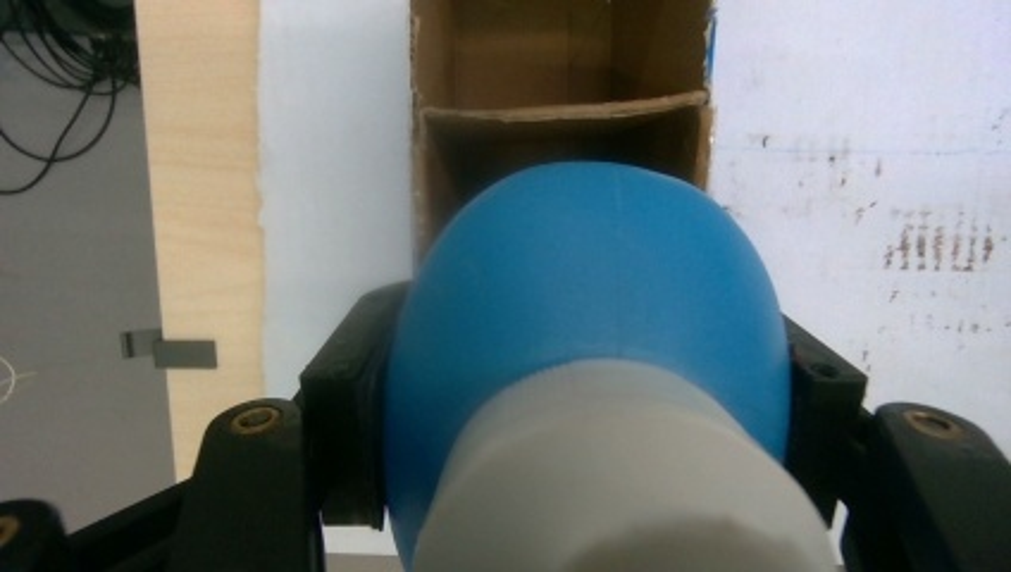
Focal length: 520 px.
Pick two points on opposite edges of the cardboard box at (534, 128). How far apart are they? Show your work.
True span ~ 9.9 cm
Endpoints: (413, 128), (709, 128)
Span in pixels = 709 - 413 = 296 px
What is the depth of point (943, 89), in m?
0.329
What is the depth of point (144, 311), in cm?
105.1
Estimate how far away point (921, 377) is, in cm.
36.2
